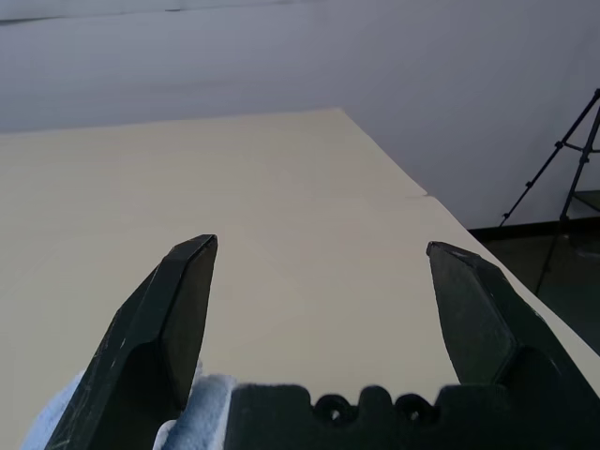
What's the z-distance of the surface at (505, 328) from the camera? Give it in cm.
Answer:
8.1cm
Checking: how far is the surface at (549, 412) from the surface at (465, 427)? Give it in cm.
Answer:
2.3cm
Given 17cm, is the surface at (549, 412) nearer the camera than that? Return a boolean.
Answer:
True
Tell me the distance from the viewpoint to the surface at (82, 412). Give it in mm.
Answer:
64mm
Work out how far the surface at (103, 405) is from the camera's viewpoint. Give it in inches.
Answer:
2.5in
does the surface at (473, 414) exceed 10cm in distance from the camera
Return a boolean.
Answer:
False
